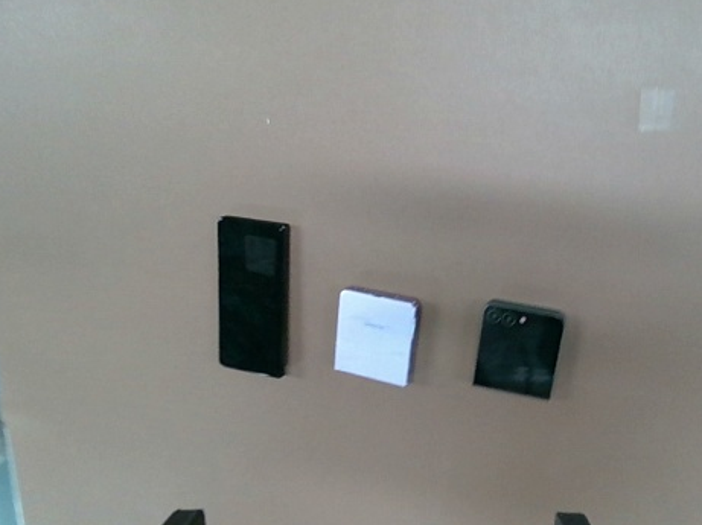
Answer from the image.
The physical length of the slab comes to roughly 0.160 meters.
The scene depth at the slab is 0.584 meters.
